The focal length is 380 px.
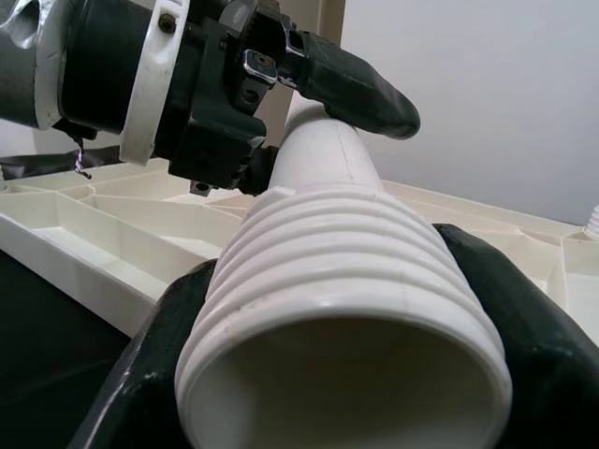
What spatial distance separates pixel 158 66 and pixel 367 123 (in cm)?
7.6

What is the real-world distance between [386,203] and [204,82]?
3.02 inches

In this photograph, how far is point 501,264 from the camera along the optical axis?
68mm

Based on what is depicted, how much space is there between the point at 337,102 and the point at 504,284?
0.306ft

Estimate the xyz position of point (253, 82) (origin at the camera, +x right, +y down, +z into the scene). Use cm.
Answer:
(-1.4, -4.2, 11.6)

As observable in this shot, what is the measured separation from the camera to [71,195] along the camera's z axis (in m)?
0.30

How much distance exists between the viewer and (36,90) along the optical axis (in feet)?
0.34

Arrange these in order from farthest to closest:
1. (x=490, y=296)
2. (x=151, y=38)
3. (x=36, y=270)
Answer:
(x=36, y=270) > (x=151, y=38) > (x=490, y=296)

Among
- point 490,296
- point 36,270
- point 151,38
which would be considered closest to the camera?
point 490,296

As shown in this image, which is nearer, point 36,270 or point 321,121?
point 321,121

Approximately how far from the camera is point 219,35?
11.8 centimetres

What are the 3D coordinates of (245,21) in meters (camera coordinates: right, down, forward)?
(-0.017, -0.064, 0.122)

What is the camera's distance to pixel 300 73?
0.13 metres

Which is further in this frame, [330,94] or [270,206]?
[330,94]

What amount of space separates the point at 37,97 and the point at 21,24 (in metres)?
0.02

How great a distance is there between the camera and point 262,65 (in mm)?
118

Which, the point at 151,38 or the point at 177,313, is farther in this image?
the point at 151,38

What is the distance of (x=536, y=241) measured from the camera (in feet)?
1.03

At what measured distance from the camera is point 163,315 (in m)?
0.07

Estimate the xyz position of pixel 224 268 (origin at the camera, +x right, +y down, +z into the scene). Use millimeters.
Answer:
(-12, 8, 62)

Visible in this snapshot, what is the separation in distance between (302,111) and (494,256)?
0.10m

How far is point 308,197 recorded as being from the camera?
6.5cm
